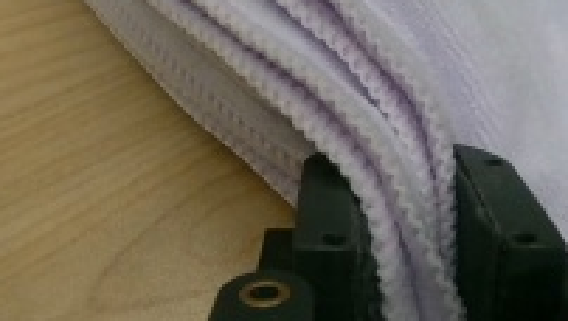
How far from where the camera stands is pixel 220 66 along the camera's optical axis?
10.4cm

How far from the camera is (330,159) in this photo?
0.294ft

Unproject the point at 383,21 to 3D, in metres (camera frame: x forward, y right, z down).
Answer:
(0.095, 0.016, -0.022)

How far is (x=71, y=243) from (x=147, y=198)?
0.016m

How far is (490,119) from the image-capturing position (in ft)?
0.339

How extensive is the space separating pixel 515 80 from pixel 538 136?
12mm

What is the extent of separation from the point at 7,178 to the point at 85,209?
0.017 m

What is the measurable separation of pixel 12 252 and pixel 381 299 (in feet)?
0.235

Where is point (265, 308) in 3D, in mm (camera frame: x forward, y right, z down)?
(67, -2, 16)

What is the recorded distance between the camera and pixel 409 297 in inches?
3.37

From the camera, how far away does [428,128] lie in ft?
0.298

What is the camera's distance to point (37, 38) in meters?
0.142

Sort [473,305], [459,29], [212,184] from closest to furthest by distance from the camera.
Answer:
1. [473,305]
2. [459,29]
3. [212,184]

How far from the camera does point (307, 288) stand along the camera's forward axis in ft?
0.229

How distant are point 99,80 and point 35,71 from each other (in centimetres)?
1.4

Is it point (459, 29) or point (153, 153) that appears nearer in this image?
point (459, 29)

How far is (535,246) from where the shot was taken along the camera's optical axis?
0.071 m

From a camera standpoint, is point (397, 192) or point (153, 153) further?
point (153, 153)

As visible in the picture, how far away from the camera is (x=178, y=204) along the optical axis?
0.415 ft

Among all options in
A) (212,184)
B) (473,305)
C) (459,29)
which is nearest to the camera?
(473,305)

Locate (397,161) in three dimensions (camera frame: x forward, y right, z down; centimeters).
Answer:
(8.7, 1.6, 0.0)

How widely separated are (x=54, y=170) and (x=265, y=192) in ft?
0.139

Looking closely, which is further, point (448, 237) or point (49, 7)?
point (49, 7)
